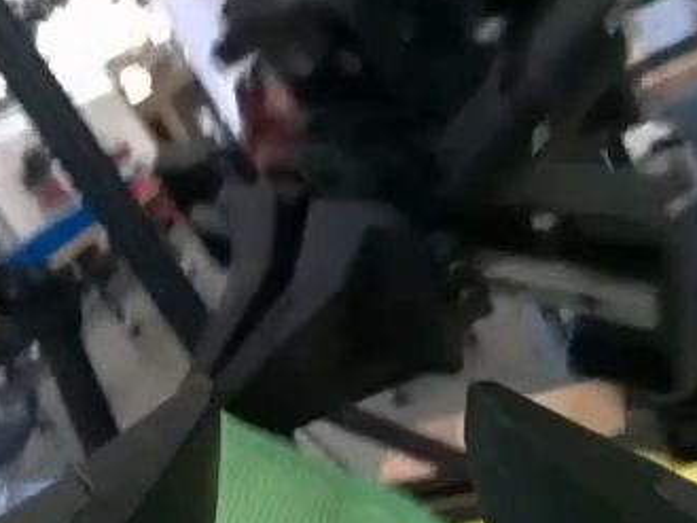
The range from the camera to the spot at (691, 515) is 6.6 centimetres.
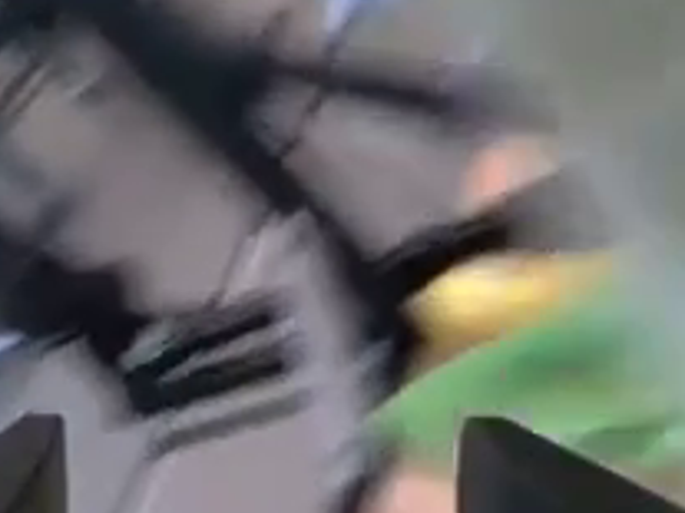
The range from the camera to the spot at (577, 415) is 51.2 centimetres.
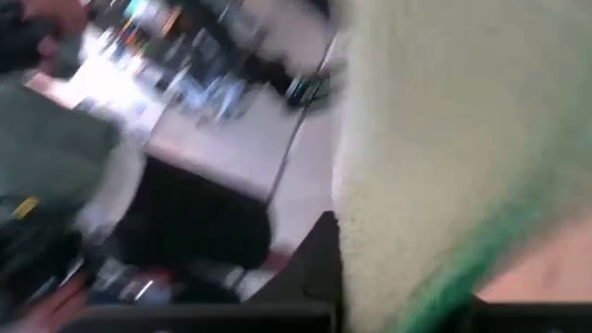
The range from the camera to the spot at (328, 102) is 72.7 centimetres.
